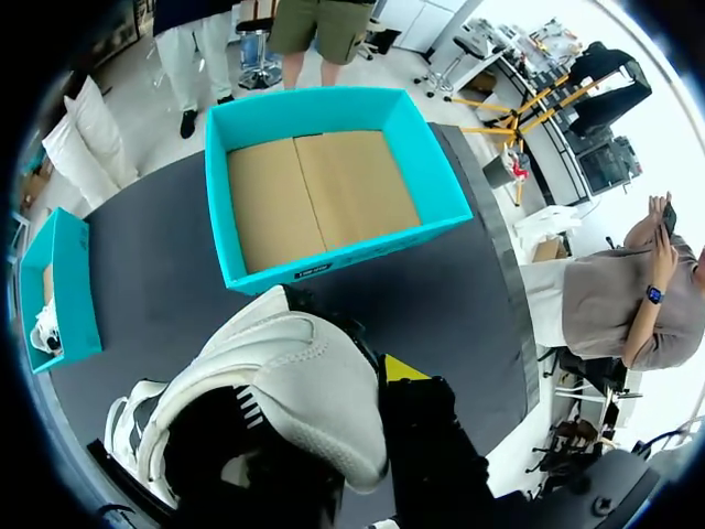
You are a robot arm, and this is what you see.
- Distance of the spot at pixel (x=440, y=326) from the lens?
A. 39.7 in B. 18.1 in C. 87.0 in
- B
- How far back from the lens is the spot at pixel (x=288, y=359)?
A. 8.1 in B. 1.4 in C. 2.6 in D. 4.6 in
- C
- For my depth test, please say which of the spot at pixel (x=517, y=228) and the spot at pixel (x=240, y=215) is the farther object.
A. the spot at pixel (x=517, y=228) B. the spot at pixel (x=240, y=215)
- A
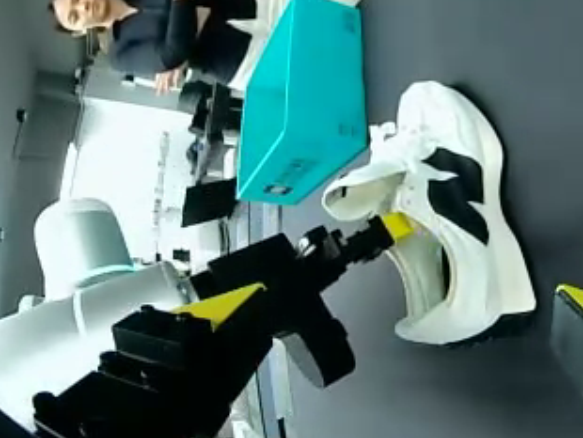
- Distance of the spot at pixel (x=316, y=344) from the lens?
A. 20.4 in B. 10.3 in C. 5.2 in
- B
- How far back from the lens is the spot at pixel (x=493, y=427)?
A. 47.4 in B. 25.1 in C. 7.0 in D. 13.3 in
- D
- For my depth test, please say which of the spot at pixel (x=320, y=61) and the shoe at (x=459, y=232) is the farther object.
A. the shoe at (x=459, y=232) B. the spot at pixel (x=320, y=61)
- B
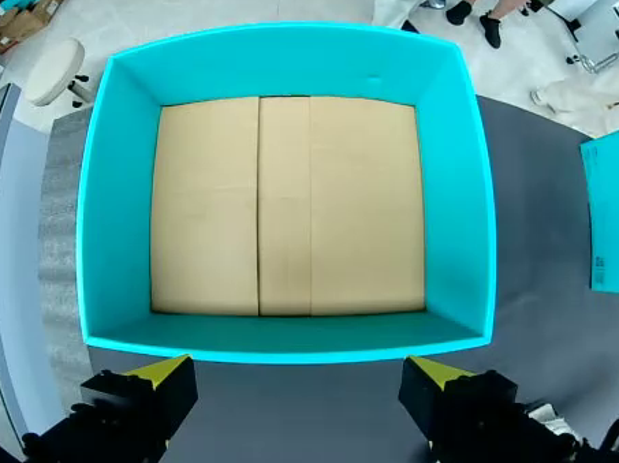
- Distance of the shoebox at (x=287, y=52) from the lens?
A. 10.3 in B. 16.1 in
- A
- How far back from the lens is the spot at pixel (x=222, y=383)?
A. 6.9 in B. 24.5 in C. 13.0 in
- C
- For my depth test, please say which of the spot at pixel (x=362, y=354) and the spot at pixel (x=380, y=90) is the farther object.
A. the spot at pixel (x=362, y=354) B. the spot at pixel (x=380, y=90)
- B
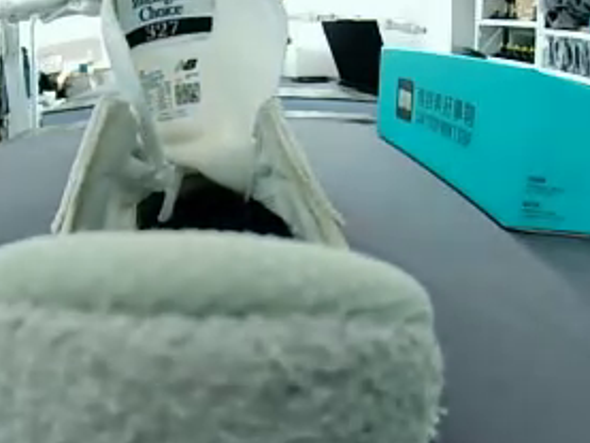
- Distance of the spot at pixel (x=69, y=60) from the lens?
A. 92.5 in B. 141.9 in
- B
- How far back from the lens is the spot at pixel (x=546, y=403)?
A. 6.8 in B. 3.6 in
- A
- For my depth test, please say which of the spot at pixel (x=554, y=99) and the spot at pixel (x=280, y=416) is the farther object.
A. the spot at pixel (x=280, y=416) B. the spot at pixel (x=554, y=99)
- B
